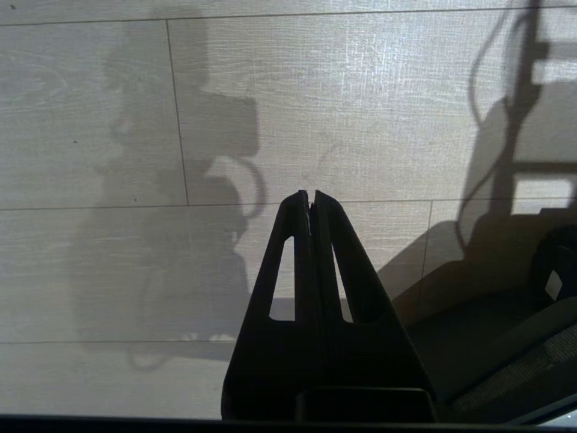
**Is the distance from the camera to pixel (540, 314) smaller than the distance from the camera to pixel (266, 75)? (yes/no)**
yes

**Which has more distance from the camera: pixel (245, 59) or pixel (80, 275)?**
pixel (80, 275)

**please estimate depth for pixel (52, 397)
In m, please.**
0.568 meters

